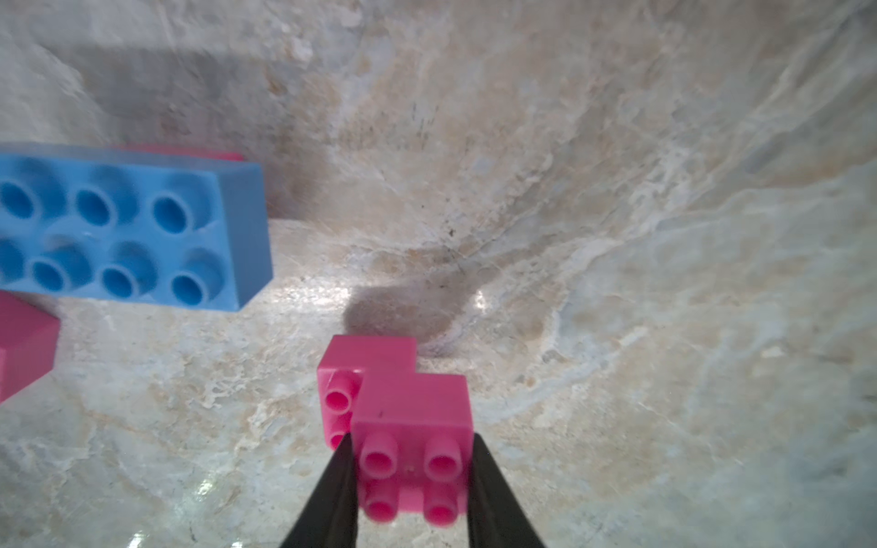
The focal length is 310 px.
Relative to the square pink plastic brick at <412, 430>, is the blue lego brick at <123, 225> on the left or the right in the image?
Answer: left
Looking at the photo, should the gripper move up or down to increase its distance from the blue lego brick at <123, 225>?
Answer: down
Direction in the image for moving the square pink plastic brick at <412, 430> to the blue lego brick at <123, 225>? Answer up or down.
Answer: up
